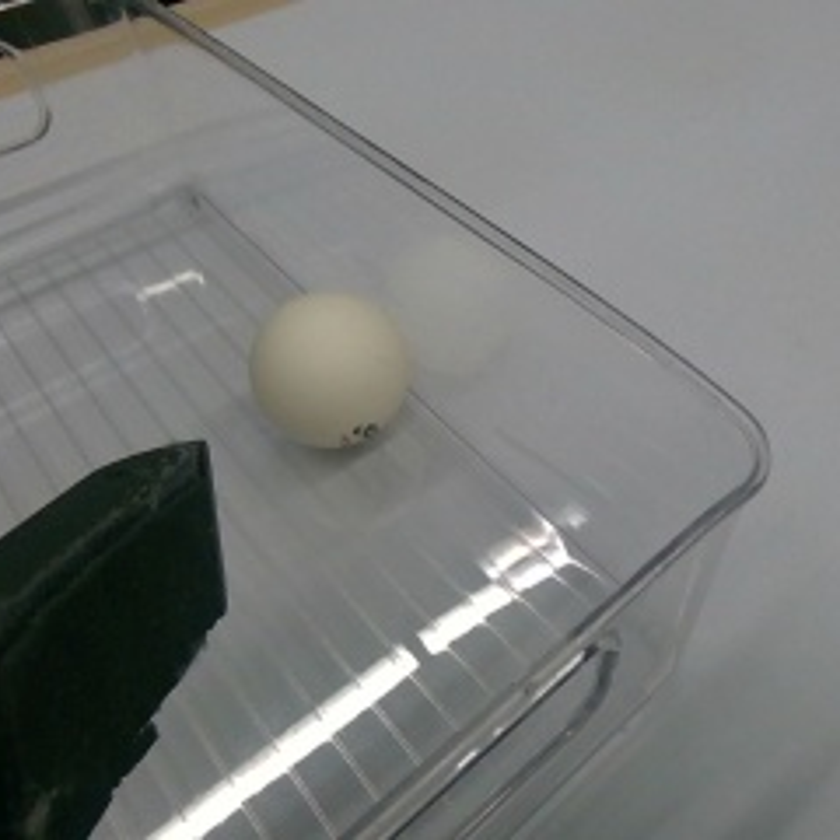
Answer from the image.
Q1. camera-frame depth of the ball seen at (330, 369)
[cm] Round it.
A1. ~19 cm

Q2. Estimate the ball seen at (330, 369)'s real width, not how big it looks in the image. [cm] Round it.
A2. ~4 cm

